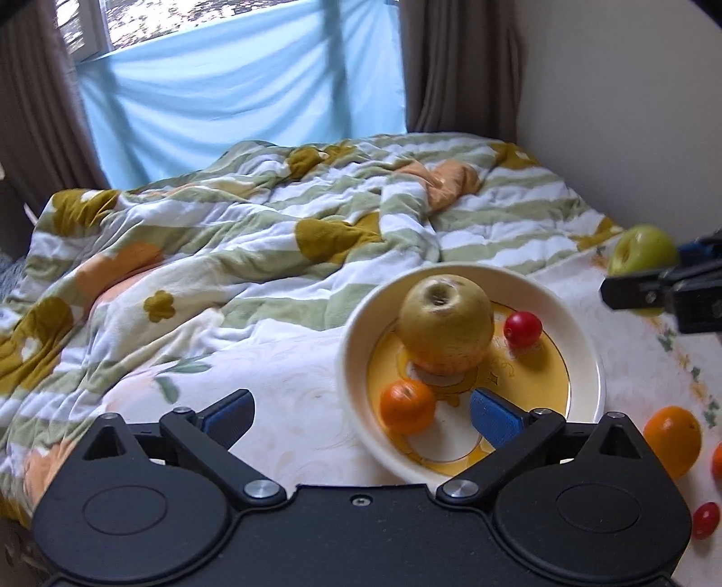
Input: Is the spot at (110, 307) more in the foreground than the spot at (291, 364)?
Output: no
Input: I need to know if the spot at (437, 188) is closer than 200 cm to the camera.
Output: yes
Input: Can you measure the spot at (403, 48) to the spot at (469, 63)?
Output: 26.3 cm
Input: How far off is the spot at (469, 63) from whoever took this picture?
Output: 98.0 cm
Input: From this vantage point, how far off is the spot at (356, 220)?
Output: 72.1 cm
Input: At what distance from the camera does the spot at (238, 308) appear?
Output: 57.8 cm
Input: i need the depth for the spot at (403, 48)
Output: 95.6 cm
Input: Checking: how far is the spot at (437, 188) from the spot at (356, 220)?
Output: 22.2 cm
